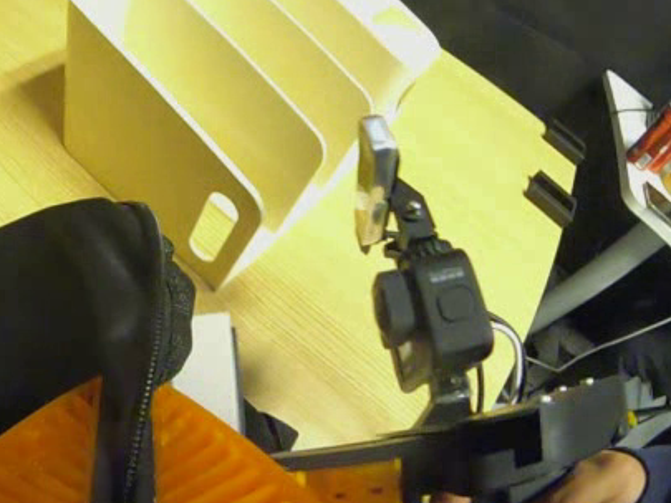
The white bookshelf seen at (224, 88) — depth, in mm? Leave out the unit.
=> 397
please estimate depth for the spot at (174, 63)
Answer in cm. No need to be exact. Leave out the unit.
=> 41
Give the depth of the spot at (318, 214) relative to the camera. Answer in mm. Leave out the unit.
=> 545
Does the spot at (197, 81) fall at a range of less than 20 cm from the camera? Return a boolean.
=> False
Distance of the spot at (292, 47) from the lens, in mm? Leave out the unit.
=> 431
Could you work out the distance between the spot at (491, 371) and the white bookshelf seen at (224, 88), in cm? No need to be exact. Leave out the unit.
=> 43
